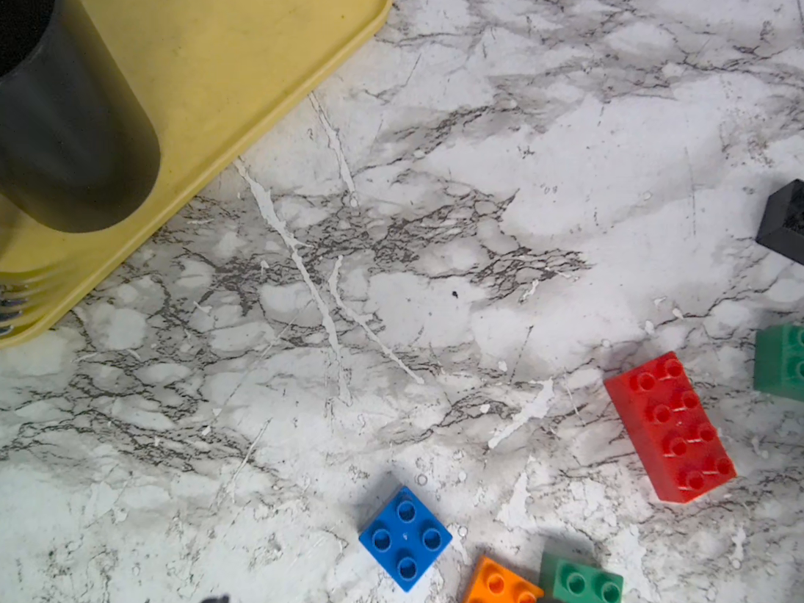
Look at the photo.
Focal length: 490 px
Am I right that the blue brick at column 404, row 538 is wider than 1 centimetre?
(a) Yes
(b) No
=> (a)
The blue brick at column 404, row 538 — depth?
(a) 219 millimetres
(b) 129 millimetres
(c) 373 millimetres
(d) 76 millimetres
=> (a)
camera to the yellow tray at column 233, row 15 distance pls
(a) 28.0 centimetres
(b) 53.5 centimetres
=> (a)
